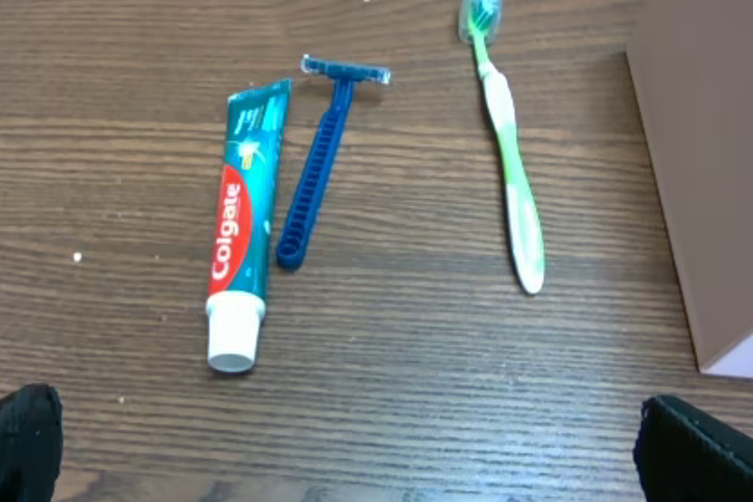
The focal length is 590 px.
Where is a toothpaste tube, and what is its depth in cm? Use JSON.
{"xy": [257, 107], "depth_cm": 26.8}
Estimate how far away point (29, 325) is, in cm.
21.9
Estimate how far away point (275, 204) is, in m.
0.253
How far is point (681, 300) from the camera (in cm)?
22.6
